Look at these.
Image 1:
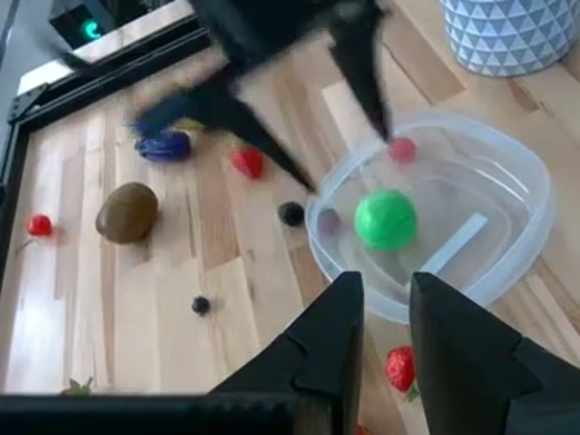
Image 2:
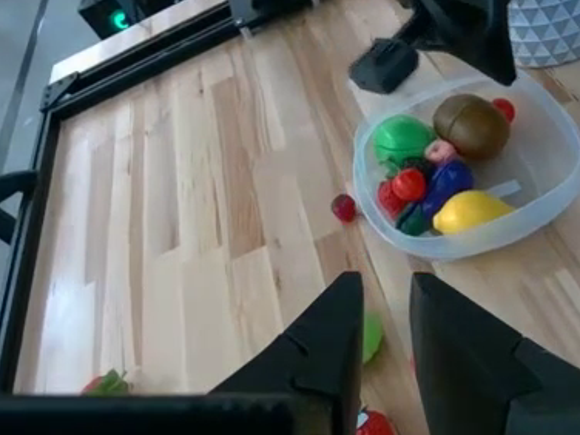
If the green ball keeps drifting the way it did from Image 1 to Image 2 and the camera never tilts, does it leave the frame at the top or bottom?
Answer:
top
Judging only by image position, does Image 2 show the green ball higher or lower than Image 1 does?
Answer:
higher
